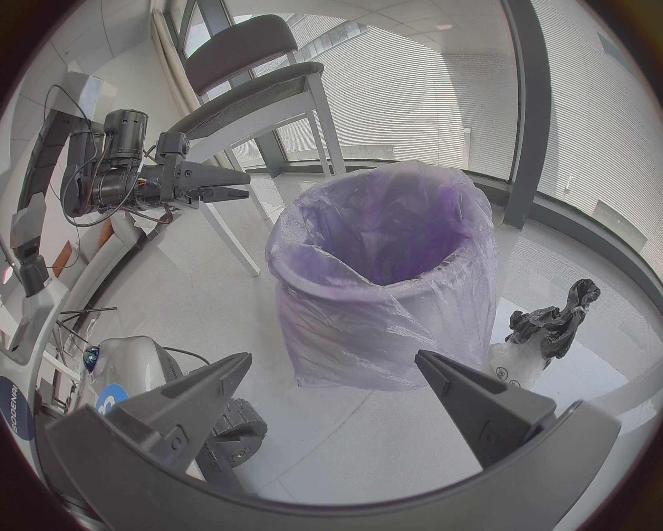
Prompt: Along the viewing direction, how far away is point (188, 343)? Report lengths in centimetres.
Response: 42.2

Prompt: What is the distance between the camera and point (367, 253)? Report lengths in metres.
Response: 0.266

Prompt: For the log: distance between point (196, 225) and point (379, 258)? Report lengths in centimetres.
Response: 144.7

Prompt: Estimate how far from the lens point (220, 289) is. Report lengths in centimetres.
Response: 54.8

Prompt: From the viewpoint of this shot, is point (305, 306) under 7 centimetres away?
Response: no

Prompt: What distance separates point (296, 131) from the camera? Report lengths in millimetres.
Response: 983

